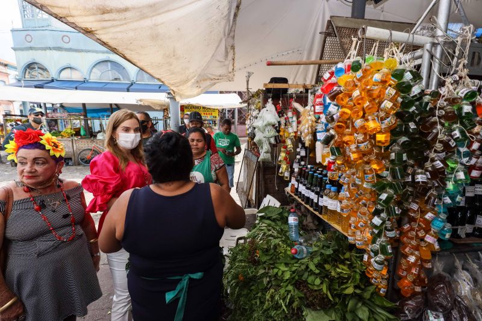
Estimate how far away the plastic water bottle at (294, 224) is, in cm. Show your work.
Opposite edges: (292, 207), (294, 242)
True span ≈ 35.1 cm
Apparent span = √((294 − 292)² + (242 − 207)²) = 35 px
Focal length ≈ 240 px
Distance from the camera = focal length × true span ÷ apparent span = 240 × 35.1 ÷ 35 = 240.7 cm
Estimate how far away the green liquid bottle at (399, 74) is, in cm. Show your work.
Opposite edges: (391, 74), (404, 74)
True span ≈ 7.5 cm
Apparent span = 404 − 391 = 13 px
Distance from the camera = focal length × true span ÷ apparent span = 240 × 7.5 ÷ 13 = 138.5 cm
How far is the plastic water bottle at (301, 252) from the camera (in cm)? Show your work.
Opposite edges: (290, 251), (311, 251)
True span ≈ 18.6 cm
Apparent span = 311 − 290 = 21 px
Distance from the camera = focal length × true span ÷ apparent span = 240 × 18.6 ÷ 21 = 212.6 cm
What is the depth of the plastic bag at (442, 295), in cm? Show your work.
Opposite edges: (441, 272), (441, 312)
True span ≈ 29.2 cm
Apparent span = 312 − 272 = 40 px
Distance from the camera = focal length × true span ÷ apparent span = 240 × 29.2 ÷ 40 = 175.2 cm
